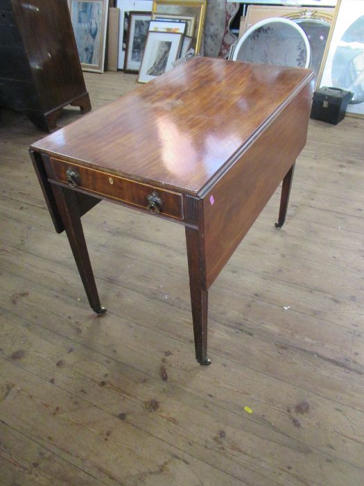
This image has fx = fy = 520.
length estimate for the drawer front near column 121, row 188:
0.4 meters
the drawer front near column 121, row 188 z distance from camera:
1.5 meters
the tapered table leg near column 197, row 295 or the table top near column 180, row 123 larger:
the table top
